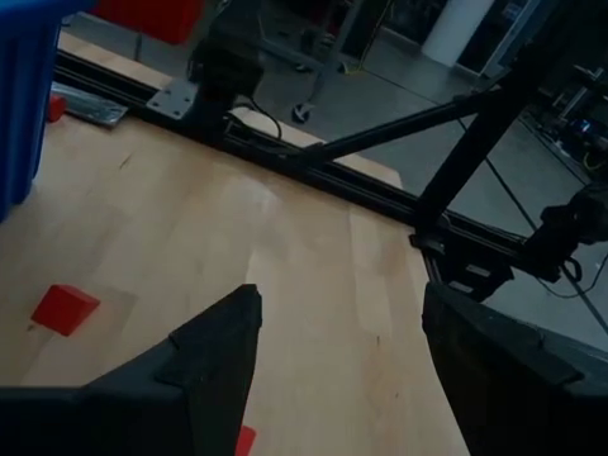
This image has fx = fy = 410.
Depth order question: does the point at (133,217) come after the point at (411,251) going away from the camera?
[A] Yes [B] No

[B] No

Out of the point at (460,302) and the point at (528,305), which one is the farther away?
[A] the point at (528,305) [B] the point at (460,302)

[A] the point at (528,305)

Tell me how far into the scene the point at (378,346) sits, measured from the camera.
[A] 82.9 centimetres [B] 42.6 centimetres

[B] 42.6 centimetres

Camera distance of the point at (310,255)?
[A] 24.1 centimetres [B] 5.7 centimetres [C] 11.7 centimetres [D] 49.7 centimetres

[D] 49.7 centimetres

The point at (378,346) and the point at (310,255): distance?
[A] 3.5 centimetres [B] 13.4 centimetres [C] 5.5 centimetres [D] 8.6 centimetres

[B] 13.4 centimetres

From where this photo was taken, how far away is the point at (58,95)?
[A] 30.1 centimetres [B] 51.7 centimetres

[B] 51.7 centimetres

